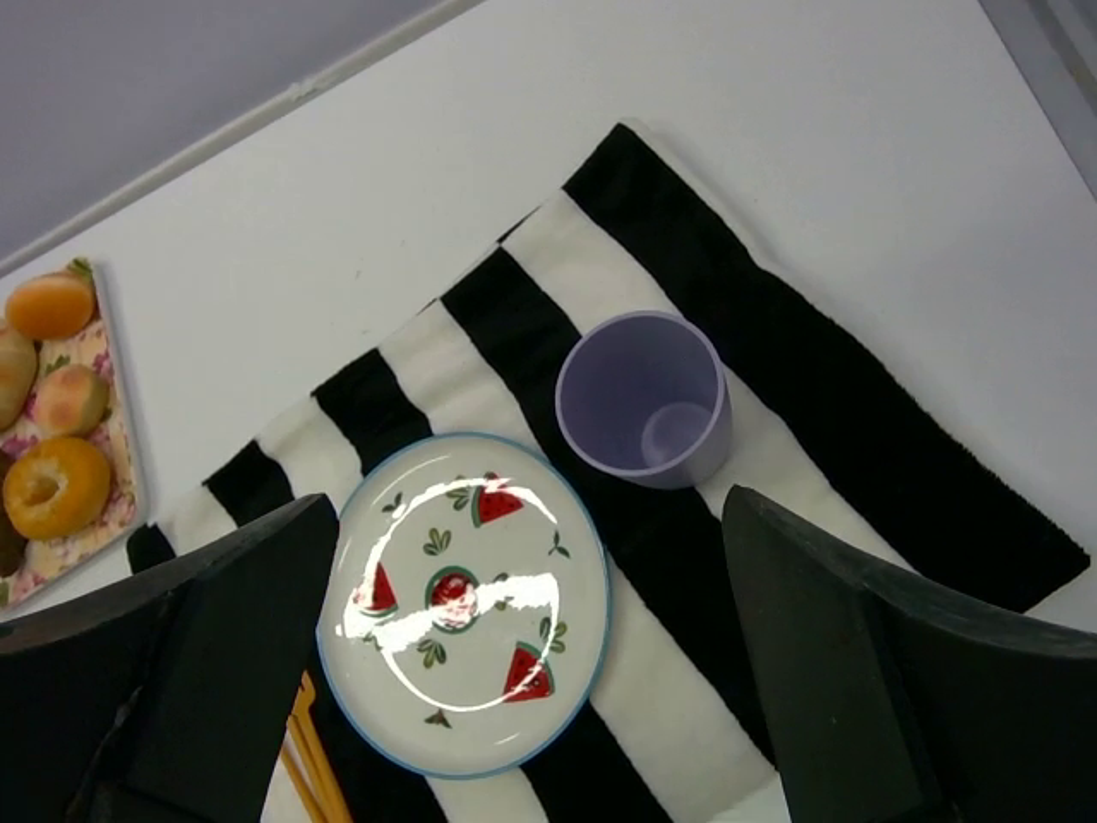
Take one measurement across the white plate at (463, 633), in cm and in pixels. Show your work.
True size: about 20.3 cm
Edges: (432, 775), (503, 442)
Size in the image = sqrt((503 - 432)^2 + (775 - 442)^2) = 340 px
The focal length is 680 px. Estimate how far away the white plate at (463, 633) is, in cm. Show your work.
Distance = focal length * true size / size in the image = 680 * 20.3 / 340 = 40.6 cm
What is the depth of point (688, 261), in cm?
41.1
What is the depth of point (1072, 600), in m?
0.314
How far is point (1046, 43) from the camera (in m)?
0.383
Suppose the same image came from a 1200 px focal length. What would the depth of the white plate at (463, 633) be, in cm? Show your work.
Distance = focal length * true size / size in the image = 1200 * 20.3 / 340 = 71.6 cm
